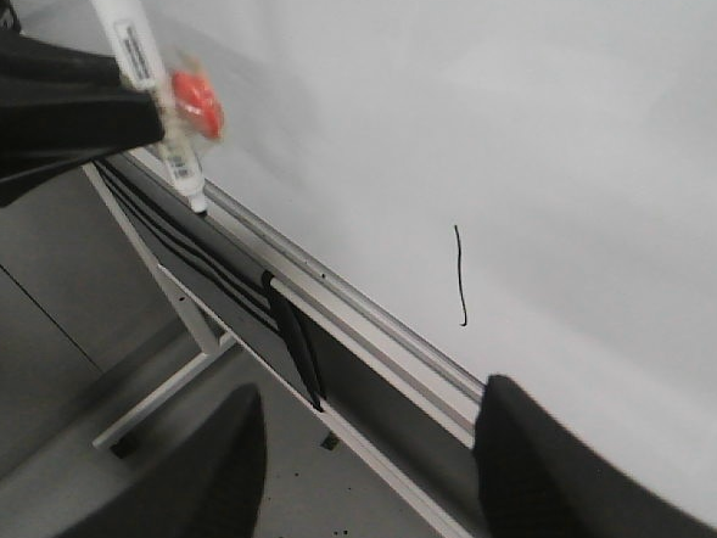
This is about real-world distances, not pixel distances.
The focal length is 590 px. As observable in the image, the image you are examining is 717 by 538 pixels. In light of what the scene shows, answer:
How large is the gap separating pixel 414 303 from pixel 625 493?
0.278 m

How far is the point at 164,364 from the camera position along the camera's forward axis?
1.408 meters

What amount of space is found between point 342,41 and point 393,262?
13.1cm

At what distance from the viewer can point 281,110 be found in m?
0.316

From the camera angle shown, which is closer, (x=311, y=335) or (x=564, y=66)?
(x=564, y=66)

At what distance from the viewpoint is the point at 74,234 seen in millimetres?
1093

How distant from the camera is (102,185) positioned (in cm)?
86.8

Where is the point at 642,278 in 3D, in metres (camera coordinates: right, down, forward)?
(0.098, 0.003, 0.204)

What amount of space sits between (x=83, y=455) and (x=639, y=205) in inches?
54.59

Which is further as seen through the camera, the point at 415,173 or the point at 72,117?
the point at 415,173

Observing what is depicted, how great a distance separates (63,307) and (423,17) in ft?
3.741

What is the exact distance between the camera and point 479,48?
192 mm

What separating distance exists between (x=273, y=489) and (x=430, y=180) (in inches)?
42.91

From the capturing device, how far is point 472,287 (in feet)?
0.952

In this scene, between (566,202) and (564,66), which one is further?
(566,202)

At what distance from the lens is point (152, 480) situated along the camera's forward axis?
80 millimetres

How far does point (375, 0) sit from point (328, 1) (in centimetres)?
2.8

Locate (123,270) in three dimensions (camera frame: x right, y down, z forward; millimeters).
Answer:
(-470, 3, 1213)

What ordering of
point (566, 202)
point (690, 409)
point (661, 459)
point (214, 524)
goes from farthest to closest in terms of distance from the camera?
point (661, 459), point (690, 409), point (566, 202), point (214, 524)

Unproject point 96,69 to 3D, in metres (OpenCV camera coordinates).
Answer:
(-0.097, -0.074, 0.224)

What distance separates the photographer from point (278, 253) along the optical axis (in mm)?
502

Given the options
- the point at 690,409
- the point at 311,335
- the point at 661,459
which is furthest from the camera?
the point at 311,335

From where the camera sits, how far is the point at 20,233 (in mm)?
1018
